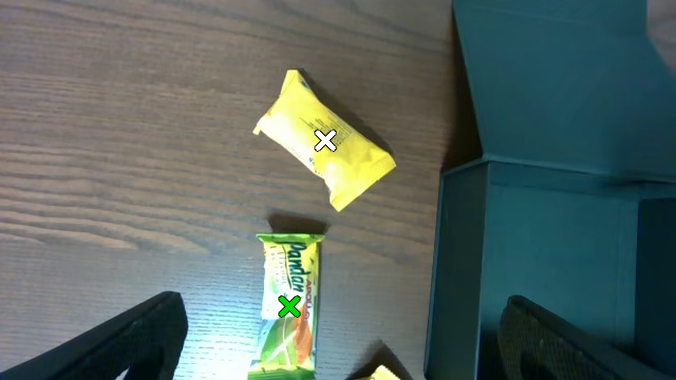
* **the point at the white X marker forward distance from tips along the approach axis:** 19 cm
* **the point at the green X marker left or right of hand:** left
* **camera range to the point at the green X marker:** 27 cm
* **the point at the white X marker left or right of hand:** left
